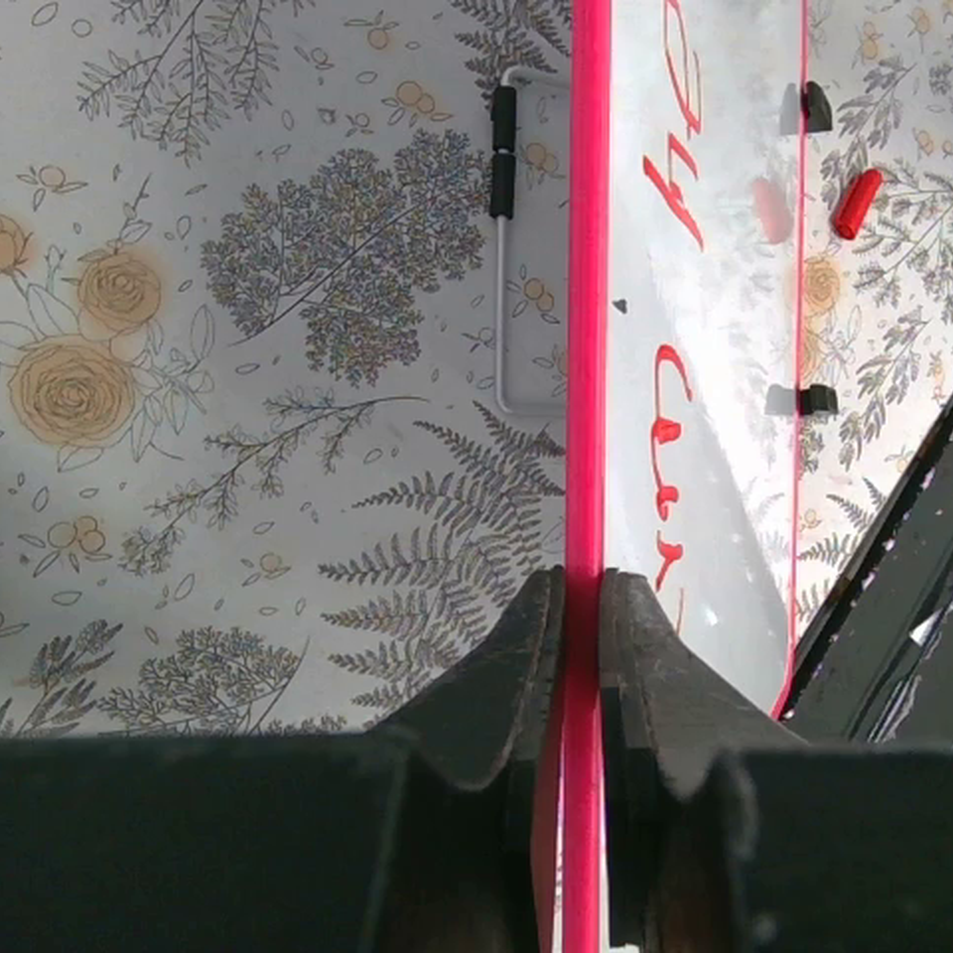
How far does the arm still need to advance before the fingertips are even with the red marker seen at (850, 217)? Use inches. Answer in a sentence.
Projected onto the approach axis, the distance from the fingertips to the red marker seen at (850, 217) comes to 12.9 in.
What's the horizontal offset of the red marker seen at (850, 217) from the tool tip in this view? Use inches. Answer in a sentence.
The lateral offset of the red marker seen at (850, 217) from the gripper fingertips is 5.3 in to the right.
